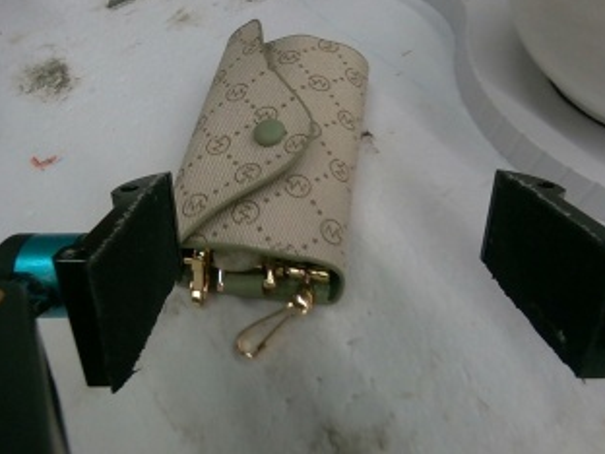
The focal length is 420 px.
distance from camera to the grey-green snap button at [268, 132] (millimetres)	134
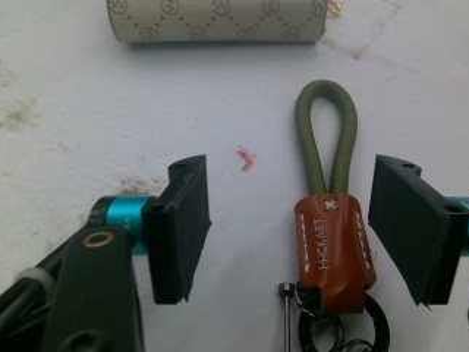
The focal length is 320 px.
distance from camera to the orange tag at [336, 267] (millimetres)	102
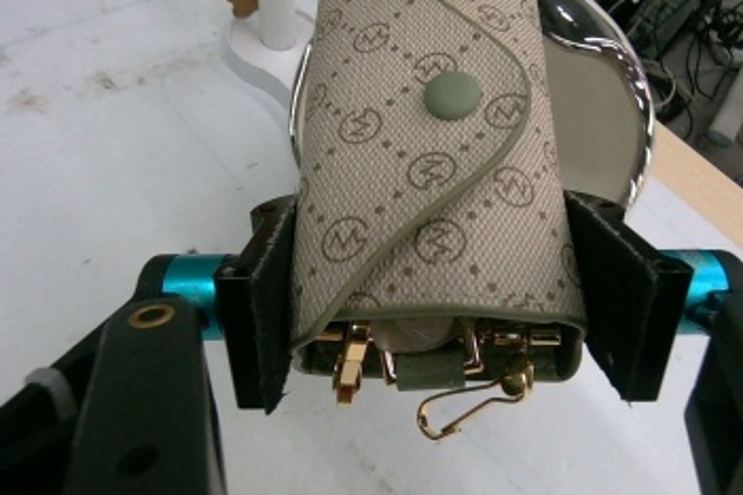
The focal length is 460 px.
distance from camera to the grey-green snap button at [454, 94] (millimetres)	92
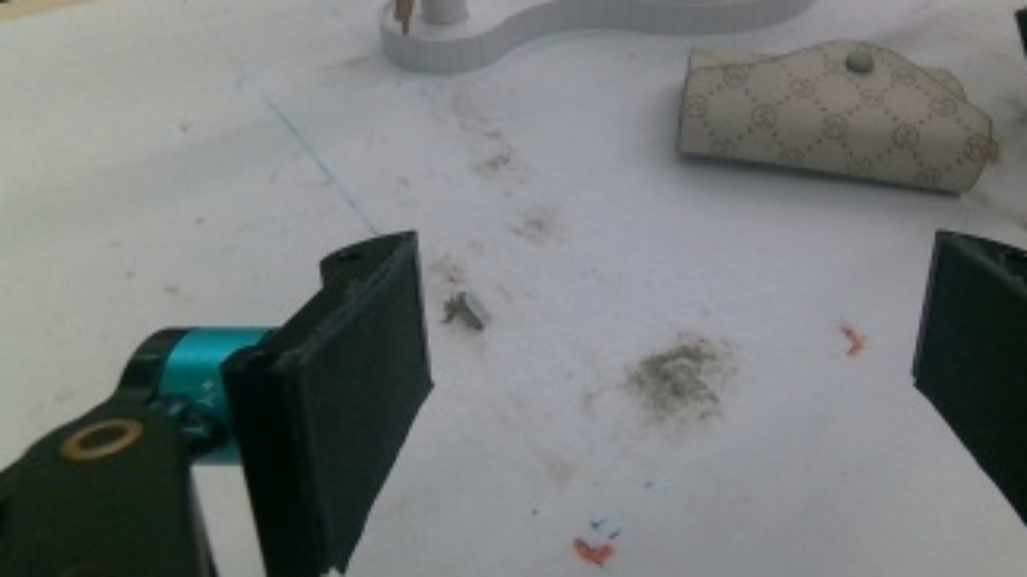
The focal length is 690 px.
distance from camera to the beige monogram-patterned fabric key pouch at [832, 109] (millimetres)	241
